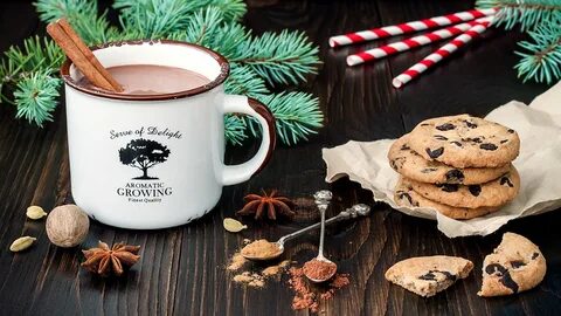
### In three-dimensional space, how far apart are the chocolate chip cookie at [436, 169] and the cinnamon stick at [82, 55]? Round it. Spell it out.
Nineteen centimetres

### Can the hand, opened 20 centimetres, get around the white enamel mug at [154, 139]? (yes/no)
Yes

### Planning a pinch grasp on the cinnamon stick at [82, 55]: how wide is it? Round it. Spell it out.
One centimetre

